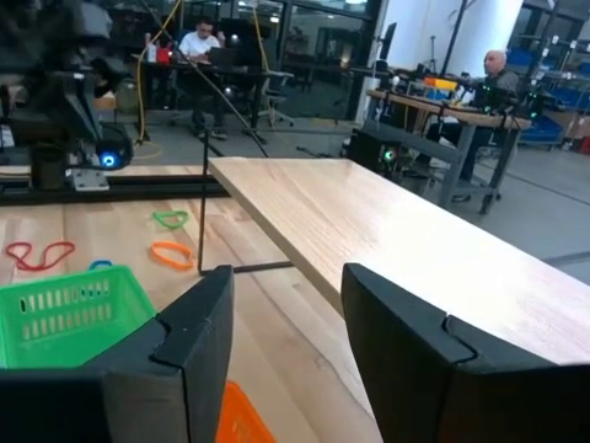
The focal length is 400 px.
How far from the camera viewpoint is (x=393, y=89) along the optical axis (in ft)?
11.488

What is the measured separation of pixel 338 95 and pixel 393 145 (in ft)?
5.014

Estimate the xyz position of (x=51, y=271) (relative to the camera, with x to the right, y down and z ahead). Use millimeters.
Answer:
(-281, 57, 436)

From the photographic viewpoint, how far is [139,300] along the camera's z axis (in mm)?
342

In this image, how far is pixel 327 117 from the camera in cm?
469.2

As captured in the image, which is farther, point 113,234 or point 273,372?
point 113,234

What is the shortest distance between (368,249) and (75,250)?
0.378 m

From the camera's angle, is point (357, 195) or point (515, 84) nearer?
point (357, 195)

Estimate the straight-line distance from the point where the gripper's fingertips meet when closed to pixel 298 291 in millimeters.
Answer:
391

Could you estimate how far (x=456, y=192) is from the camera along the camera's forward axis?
11.063 ft

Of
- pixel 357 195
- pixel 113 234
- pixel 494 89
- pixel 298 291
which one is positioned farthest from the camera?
pixel 494 89

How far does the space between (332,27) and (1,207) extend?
438.5 cm

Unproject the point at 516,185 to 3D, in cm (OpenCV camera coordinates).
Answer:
(229.5, -37.9, 437.7)

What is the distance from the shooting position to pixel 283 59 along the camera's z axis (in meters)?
4.272

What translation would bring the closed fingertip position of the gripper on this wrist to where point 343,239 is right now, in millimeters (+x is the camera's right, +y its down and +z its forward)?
(35, -5, 197)

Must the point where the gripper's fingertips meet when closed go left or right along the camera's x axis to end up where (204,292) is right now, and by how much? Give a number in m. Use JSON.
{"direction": "left", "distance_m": 0.020}

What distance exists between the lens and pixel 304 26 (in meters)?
4.240

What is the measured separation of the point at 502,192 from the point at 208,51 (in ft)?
10.372

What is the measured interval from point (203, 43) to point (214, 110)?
26.40 inches

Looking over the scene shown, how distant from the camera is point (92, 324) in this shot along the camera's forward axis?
1.195ft

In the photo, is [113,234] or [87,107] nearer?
[87,107]

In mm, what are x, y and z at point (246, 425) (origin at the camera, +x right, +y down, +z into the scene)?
(-31, 130, 254)

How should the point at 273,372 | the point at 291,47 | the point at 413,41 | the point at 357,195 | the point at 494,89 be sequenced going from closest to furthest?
the point at 273,372 < the point at 357,195 < the point at 494,89 < the point at 413,41 < the point at 291,47

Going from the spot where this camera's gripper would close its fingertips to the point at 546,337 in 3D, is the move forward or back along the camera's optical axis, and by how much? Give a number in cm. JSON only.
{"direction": "forward", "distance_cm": 12.5}

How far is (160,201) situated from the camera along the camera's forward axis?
66.7 centimetres

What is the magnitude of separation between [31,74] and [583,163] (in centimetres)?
657.2

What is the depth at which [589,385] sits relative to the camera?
0.040 meters
